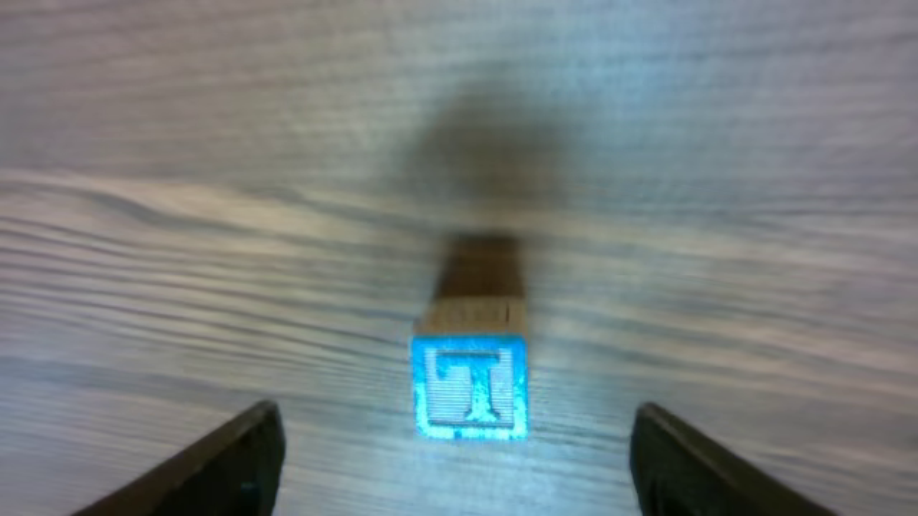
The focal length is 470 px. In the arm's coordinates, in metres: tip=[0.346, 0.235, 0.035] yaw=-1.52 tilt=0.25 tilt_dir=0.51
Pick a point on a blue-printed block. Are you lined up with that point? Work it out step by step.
Blue-printed block: pixel (469, 366)
Spot straight below the gripper: (464, 378)
Gap right in the picture ~ 0.002 m
Gap up in the picture ~ 0.003 m
Picture right, in the arm's axes = (cos(yaw), sin(yaw)) = (cos(-1.52), sin(-1.52)) = (0.051, -0.999)
Picture up, in the arm's axes = (-sin(yaw), cos(yaw)) = (0.999, 0.051)
Move = gap right * picture right + gap up * picture up = 0.002 * (0.051, -0.999) + 0.003 * (0.999, 0.051) = (0.003, -0.002) m
Target = tip + move = (0.346, 0.235) + (0.003, -0.002) = (0.349, 0.233) m
Length of the move = sqrt(0.003**2 + (-0.002)**2) = 0.004 m
Lined up (within 0.02 m)? 0.004 < 0.02, so yes
